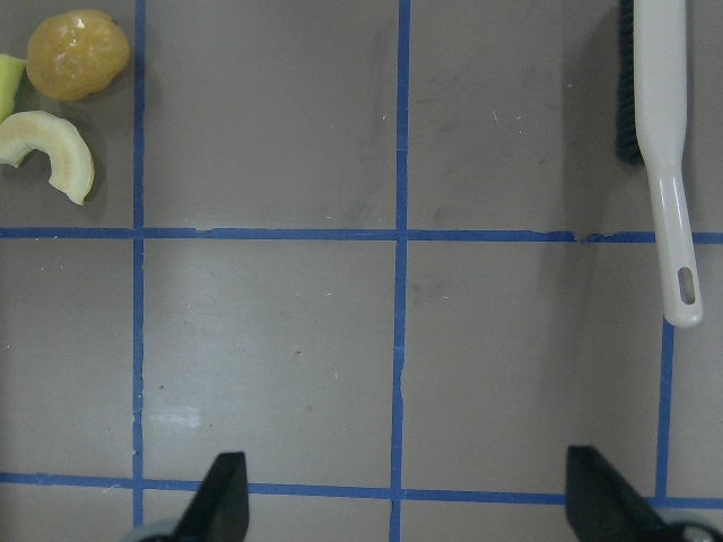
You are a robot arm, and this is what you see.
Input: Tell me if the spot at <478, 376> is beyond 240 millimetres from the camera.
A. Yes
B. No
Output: A.
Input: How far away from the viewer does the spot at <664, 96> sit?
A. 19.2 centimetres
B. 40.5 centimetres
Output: B.
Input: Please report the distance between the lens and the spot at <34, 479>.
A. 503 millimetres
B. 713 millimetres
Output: A.
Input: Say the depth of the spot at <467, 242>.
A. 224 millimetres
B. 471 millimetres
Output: B.
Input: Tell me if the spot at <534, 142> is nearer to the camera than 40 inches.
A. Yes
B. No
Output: A.
